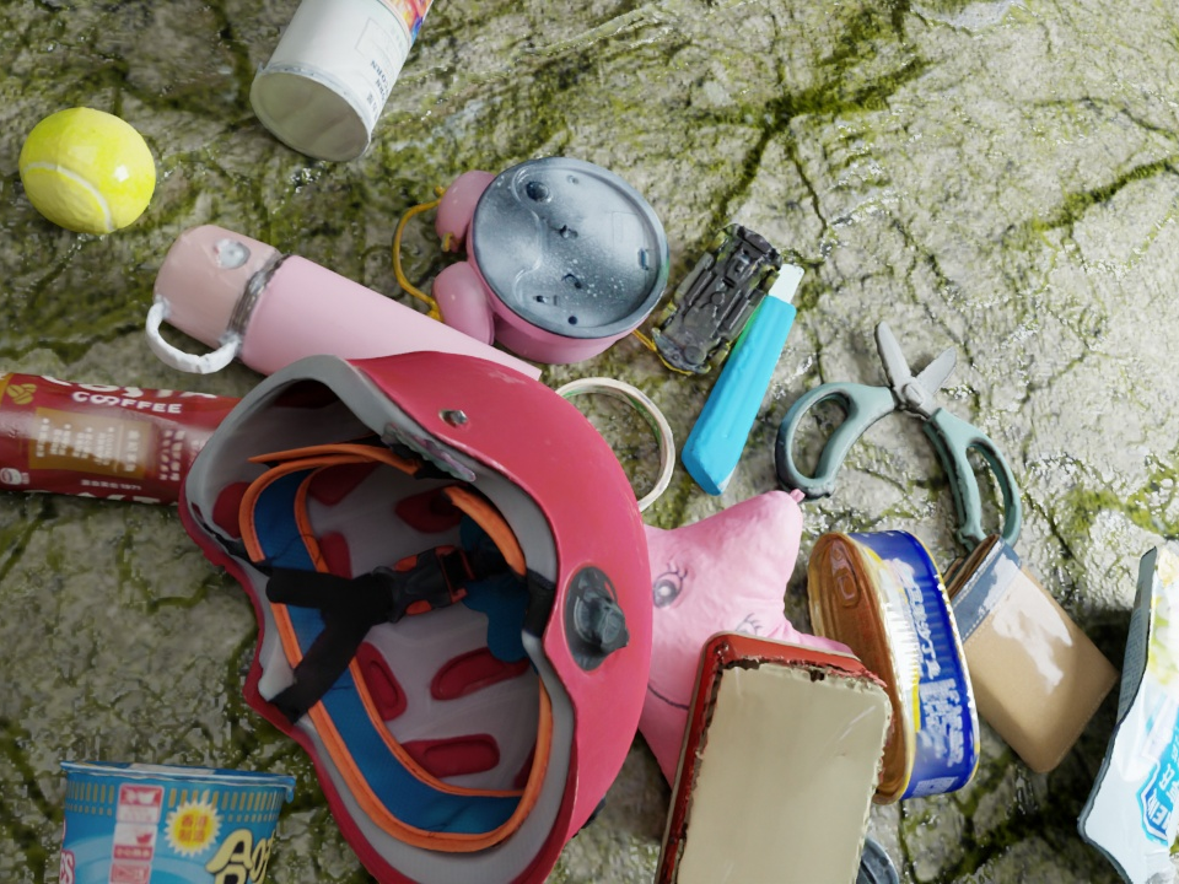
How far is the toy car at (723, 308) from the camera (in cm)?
70.0
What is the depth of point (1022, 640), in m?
0.649
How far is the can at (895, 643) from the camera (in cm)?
62.0
